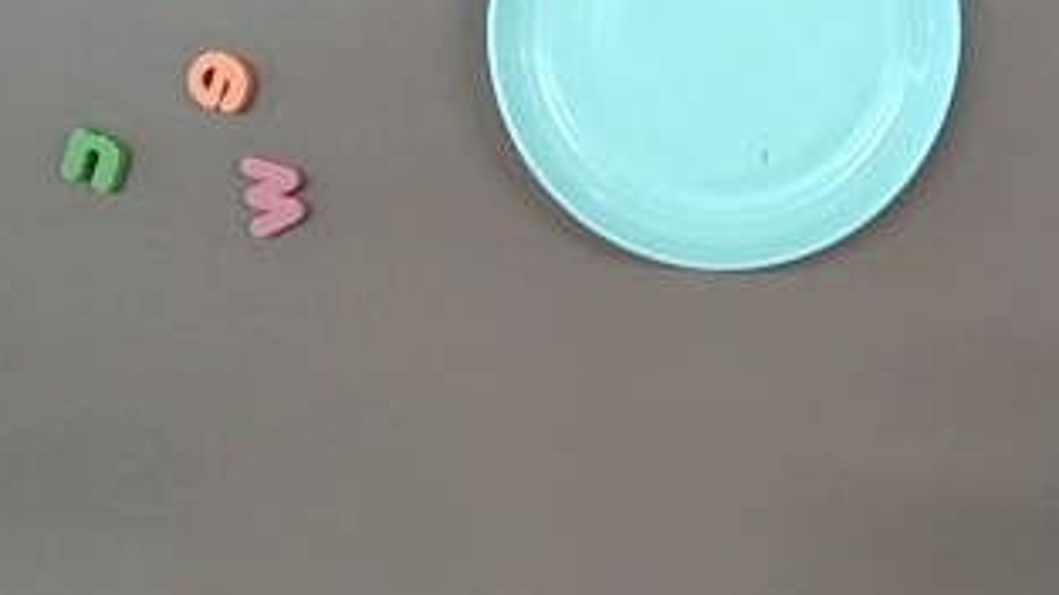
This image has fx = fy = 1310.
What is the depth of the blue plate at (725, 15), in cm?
55.1
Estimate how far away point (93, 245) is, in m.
0.59
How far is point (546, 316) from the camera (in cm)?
59.6
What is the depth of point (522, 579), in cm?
61.6
